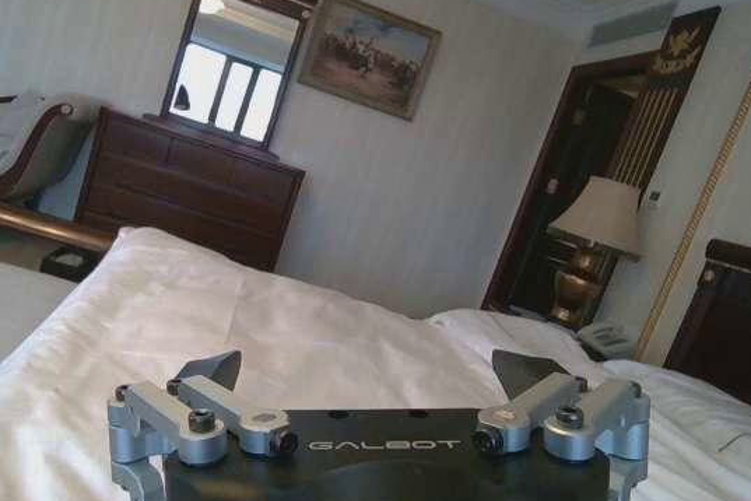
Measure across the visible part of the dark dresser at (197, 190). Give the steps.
Real size: about 112.9 cm
Edge pixels: (90, 164), (290, 214)
Size in the image = sqrt((290 - 90)^2 + (214 - 164)^2) = 206 px
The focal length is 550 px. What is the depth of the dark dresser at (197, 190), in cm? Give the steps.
Distance = focal length * real size / size in the image = 550 * 112.9 / 206 = 301.4 cm
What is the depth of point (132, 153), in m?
3.03
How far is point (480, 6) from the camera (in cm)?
362.0
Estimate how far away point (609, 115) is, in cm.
360.3
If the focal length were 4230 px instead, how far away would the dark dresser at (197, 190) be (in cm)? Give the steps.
Distance = focal length * real size / size in the image = 4230 * 112.9 / 206 = 2318.3 cm
